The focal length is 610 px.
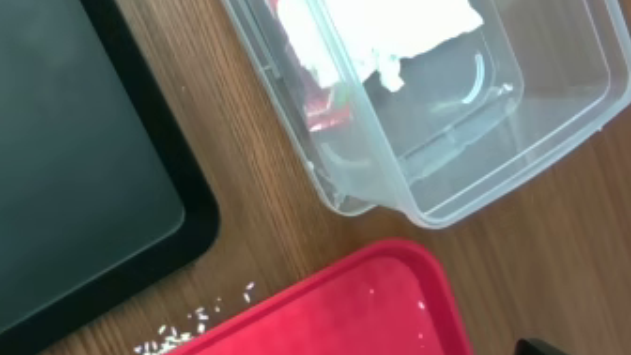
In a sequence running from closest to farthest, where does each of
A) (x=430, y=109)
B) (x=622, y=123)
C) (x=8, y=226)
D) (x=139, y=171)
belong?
(x=8, y=226), (x=139, y=171), (x=430, y=109), (x=622, y=123)

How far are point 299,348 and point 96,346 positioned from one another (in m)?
0.136

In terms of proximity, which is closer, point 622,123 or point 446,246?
point 446,246

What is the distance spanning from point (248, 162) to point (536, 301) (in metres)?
0.269

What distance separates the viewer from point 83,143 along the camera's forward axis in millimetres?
344

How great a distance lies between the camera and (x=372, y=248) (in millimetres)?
439

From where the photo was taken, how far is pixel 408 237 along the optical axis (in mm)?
458

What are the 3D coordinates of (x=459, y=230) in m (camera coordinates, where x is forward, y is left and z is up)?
(0.479, -0.104, -0.039)

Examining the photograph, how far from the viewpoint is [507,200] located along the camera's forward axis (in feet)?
1.640

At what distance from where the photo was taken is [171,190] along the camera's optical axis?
1.217 feet

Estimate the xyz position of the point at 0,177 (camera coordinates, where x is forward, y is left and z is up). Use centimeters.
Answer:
(32.4, 17.8, 0.0)

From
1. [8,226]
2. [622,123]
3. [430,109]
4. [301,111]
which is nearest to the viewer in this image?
[8,226]

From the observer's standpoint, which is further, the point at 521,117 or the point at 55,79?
the point at 521,117

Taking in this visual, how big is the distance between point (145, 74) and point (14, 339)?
17.2cm

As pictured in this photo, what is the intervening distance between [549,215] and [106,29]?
0.371m

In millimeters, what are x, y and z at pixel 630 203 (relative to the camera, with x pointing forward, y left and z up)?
(561, -260, -21)

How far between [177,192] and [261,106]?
8.0 centimetres

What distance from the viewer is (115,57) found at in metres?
0.349

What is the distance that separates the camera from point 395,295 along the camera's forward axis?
0.452 m

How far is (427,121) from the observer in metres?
0.454

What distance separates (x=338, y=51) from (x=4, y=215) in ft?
0.679

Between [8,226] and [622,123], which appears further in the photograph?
[622,123]

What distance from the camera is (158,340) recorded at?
1.229 feet
